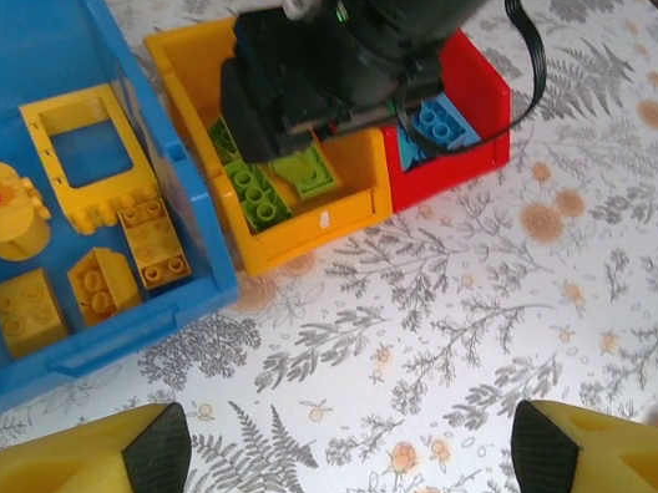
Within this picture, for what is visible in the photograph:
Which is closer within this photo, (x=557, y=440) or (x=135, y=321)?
(x=557, y=440)

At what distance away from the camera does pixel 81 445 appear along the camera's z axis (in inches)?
2.90

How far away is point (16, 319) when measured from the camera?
11.84 inches

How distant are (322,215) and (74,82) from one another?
8.79 inches

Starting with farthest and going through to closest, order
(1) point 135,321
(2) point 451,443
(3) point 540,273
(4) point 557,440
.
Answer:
(3) point 540,273 → (2) point 451,443 → (1) point 135,321 → (4) point 557,440

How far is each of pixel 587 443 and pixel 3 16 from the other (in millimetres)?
400

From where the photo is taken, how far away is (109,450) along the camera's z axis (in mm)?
72

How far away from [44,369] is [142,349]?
70 mm

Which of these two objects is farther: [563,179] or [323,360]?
[563,179]

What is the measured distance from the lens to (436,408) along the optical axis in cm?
34.4

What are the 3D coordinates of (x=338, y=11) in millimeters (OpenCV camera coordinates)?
(4, -98, 202)

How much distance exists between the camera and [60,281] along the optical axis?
0.336 m

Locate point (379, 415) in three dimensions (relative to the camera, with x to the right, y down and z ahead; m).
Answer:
(0.035, 0.117, 0.336)

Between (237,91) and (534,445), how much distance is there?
8.86 inches

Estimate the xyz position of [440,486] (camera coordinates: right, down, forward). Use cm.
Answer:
(7.5, 16.2, 32.3)

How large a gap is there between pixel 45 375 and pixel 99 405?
2.19 inches

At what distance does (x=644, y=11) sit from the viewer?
22.90 inches

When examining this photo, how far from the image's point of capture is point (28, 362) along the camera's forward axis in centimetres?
26.4

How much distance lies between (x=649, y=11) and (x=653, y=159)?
237 millimetres

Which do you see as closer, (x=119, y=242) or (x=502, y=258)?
(x=119, y=242)

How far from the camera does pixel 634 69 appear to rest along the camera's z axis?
21.05 inches

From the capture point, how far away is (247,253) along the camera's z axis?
1.065 feet

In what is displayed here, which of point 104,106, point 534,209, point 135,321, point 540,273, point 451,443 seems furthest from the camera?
point 534,209
